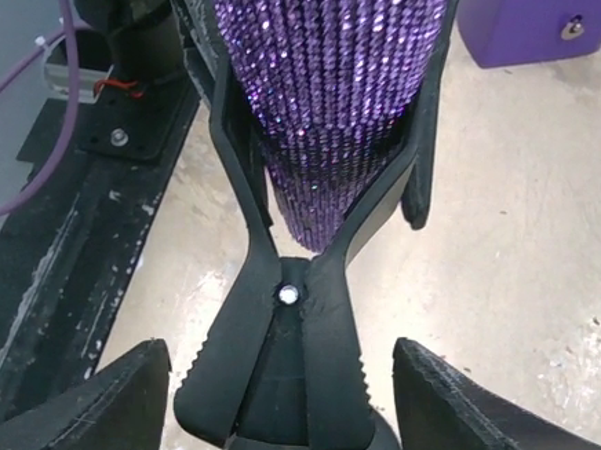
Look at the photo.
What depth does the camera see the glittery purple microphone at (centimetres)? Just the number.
10.6

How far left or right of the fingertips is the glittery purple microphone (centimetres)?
right 1.0

